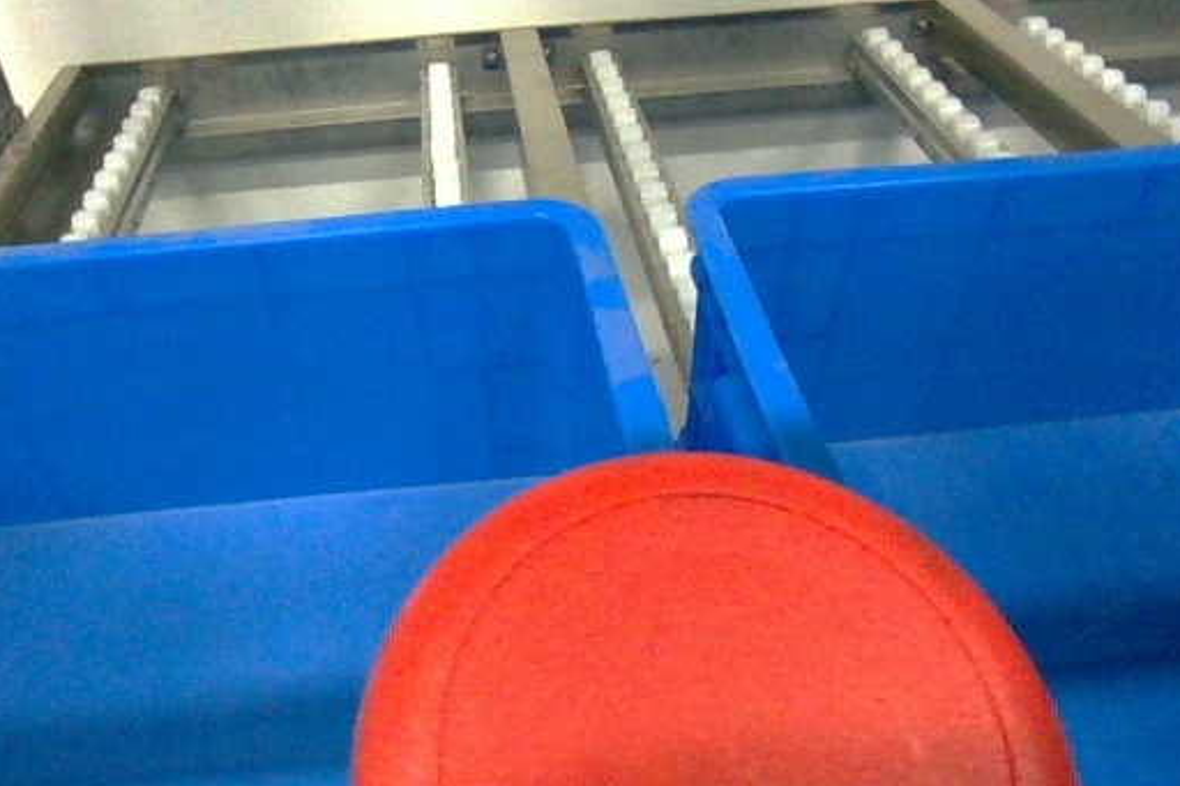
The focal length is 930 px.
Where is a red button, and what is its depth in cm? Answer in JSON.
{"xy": [708, 759], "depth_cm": 6.7}
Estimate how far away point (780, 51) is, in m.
0.965
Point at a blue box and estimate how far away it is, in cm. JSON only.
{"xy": [989, 344], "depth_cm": 46.9}
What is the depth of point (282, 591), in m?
0.453
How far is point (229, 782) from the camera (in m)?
0.393
